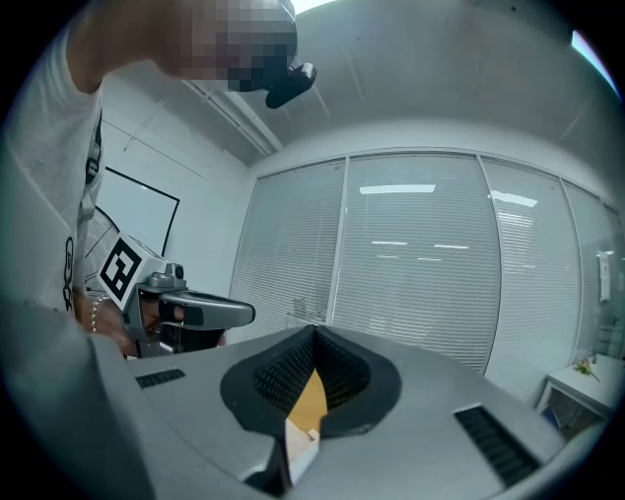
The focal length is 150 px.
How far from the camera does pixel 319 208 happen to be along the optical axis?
4.000ft

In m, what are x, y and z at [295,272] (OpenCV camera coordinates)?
(-0.137, 0.181, 1.172)

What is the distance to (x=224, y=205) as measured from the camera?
1631 mm

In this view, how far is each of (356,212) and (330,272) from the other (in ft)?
1.615

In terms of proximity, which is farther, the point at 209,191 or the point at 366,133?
the point at 209,191

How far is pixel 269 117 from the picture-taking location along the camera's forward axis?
65.47 inches

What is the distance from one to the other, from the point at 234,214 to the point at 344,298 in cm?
159.4

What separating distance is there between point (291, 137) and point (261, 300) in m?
1.941

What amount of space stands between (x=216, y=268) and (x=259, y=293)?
0.726 metres

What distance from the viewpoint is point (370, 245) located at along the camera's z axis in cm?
99.4

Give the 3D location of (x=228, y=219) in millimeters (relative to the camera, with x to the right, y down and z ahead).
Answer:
(-1044, -379, 1685)

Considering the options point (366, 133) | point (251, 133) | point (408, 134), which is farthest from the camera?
point (251, 133)

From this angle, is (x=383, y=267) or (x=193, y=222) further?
(x=193, y=222)

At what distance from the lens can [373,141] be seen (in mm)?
1159

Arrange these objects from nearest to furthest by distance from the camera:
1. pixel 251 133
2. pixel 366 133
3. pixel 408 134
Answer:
pixel 408 134 → pixel 366 133 → pixel 251 133

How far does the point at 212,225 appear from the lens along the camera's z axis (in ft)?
4.989

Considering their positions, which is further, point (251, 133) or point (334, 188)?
point (251, 133)

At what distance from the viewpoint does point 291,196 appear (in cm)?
137.9

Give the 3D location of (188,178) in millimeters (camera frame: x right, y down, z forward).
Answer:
(-1341, -780, 1249)

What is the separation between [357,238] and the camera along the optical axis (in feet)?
3.415

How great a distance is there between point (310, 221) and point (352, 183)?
47.5 cm

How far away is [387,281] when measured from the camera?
0.896m

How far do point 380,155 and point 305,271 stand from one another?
46.71 inches
